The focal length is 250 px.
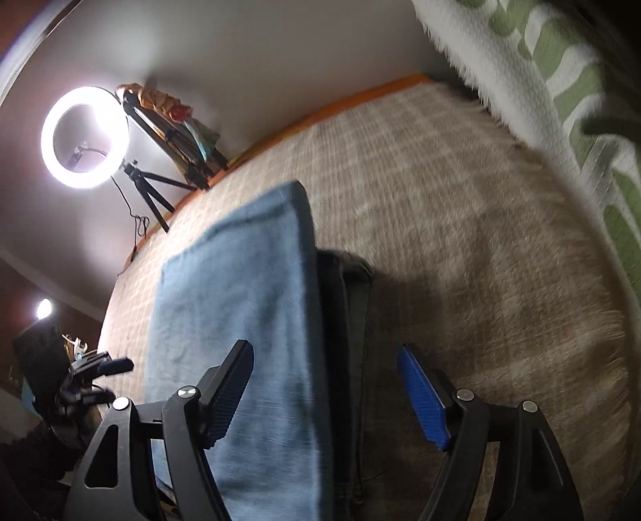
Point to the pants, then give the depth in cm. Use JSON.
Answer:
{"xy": [240, 320], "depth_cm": 15.9}

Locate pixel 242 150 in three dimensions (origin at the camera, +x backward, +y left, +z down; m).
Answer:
(-0.493, 0.178, -0.278)

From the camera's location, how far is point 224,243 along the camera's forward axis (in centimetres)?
19.2

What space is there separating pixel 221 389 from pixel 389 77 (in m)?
0.518

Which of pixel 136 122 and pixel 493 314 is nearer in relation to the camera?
pixel 493 314

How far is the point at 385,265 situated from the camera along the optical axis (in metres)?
0.182

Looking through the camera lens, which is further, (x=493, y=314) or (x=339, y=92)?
(x=339, y=92)

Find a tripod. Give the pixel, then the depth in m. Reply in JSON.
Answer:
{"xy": [138, 176], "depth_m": 0.439}

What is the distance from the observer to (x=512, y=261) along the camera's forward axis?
0.431ft

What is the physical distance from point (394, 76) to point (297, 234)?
1.386ft

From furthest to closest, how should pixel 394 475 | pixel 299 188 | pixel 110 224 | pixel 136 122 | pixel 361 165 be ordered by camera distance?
pixel 110 224 > pixel 136 122 > pixel 361 165 > pixel 299 188 > pixel 394 475

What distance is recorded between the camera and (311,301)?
0.136 metres

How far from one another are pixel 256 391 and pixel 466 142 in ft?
0.925

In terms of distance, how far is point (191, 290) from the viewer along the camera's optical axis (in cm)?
20.6

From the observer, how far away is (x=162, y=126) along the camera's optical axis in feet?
1.187

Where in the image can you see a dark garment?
[348,320]

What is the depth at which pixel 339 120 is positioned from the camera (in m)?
0.337

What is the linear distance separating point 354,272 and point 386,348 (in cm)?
5.4

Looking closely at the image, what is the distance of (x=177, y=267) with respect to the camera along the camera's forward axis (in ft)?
0.786

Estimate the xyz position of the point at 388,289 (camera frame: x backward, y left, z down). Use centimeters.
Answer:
(-17.2, -4.8, 1.1)
